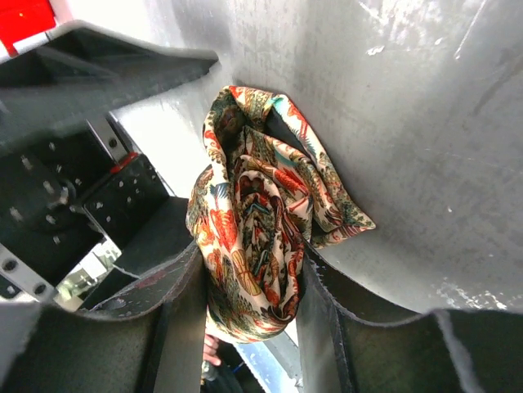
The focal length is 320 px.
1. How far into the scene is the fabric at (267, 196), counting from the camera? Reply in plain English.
About 12.5 centimetres from the camera.
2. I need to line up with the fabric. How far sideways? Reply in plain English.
Should be 0.6 centimetres right.
